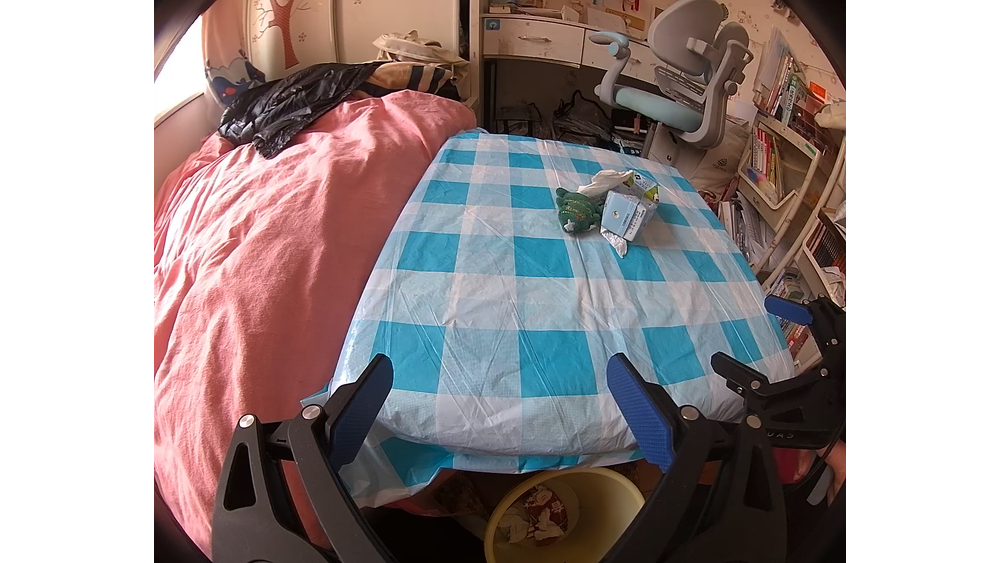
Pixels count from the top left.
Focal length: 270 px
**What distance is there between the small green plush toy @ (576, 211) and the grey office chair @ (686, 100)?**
69.7 centimetres

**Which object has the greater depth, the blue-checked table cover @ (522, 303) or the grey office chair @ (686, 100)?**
The grey office chair

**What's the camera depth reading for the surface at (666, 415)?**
6.3 centimetres

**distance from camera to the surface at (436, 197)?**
31.9 centimetres

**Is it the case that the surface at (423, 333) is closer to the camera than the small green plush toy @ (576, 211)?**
Yes

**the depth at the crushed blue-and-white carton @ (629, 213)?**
25.4 centimetres

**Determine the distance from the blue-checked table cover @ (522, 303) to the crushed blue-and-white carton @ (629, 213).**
15.4 centimetres

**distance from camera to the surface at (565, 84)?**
123.7 centimetres

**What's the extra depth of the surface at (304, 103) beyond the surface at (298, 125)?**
7.1 centimetres

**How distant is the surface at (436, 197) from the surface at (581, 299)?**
21.6 centimetres

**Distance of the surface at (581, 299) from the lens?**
22.6 centimetres

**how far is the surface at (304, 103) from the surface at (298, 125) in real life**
17.9 centimetres

